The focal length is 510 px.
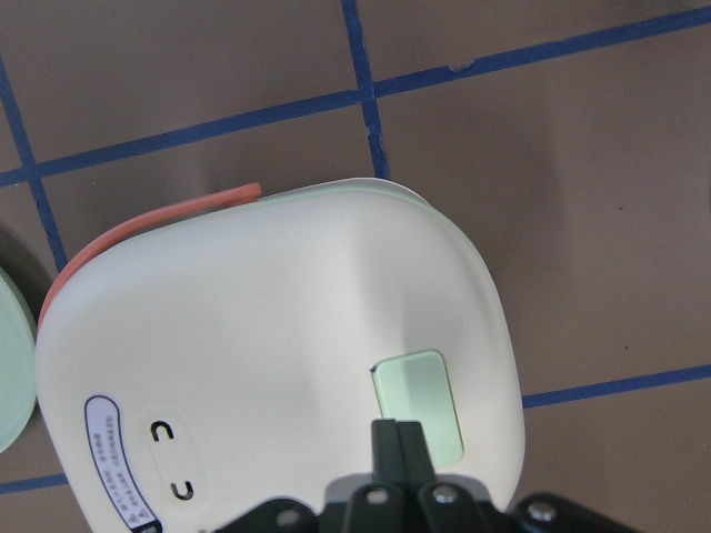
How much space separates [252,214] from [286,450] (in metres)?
0.087

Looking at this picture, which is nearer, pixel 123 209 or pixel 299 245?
pixel 299 245

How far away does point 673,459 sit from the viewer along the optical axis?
1.246ft

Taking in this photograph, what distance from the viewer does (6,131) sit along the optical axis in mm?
353

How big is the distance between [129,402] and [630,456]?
0.357m

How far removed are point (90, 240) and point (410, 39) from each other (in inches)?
10.34

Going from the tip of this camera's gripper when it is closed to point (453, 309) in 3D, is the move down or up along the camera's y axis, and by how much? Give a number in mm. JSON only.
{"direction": "up", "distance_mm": 44}

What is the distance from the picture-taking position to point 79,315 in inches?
7.20

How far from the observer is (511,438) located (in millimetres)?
193

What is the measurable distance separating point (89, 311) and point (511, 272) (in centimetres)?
26.5

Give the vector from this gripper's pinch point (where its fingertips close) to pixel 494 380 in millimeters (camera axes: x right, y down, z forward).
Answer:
(37, -17, 27)

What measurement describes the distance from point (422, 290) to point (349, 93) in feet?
0.658

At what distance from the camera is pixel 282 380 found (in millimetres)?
181

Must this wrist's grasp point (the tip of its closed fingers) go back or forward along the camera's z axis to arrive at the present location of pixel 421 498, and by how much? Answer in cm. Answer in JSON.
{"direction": "back", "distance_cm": 4.7}

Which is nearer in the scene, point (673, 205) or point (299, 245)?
point (299, 245)

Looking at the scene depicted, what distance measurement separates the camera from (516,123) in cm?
33.3

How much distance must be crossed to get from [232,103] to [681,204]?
30.5 centimetres

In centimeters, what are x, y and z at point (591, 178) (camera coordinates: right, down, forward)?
(15.1, -5.6, 33.9)

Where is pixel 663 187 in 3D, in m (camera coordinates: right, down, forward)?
(0.199, -0.050, 0.337)

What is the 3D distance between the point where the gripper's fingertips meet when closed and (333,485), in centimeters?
4.2

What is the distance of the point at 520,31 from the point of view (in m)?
0.321

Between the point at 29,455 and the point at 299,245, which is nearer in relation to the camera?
the point at 299,245

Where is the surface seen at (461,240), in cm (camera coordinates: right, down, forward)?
(3.7, -0.9, 19.2)

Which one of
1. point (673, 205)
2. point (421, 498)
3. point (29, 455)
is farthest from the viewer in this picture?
point (29, 455)

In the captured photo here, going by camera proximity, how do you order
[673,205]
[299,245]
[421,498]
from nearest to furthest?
1. [421,498]
2. [299,245]
3. [673,205]

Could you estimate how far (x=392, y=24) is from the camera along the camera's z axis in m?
0.325

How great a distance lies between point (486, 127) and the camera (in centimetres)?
33.5
